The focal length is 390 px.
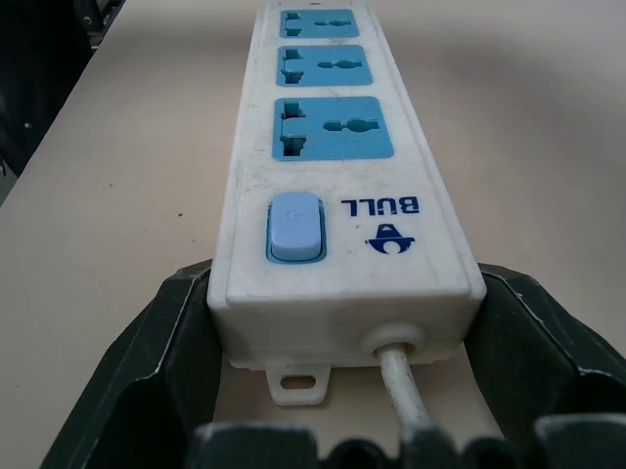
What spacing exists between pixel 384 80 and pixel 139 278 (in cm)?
9.8

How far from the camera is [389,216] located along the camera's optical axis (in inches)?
3.27

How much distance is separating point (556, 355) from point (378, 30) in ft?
0.44

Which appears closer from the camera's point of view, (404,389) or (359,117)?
(404,389)

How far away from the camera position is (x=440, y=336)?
0.263 ft

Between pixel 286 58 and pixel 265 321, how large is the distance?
100 millimetres

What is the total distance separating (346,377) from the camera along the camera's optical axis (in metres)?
0.10

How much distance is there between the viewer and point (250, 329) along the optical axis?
7.6cm

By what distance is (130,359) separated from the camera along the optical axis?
2.36 inches

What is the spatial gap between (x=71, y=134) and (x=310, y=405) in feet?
0.47

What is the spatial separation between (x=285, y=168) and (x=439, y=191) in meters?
0.04

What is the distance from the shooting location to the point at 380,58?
0.440ft

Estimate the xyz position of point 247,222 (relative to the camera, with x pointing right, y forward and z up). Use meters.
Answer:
(-0.013, 0.083, 0.002)

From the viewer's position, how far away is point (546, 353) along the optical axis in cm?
6.2

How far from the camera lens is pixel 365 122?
4.30 inches

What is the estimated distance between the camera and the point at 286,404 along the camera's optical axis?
91mm

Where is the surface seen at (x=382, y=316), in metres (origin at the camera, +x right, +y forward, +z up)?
(0.014, 0.074, -0.016)

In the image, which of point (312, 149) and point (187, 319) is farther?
point (312, 149)

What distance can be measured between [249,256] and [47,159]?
0.381ft

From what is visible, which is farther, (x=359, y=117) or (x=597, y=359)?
(x=359, y=117)

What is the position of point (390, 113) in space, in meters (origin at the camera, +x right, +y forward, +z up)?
(0.024, 0.111, 0.034)
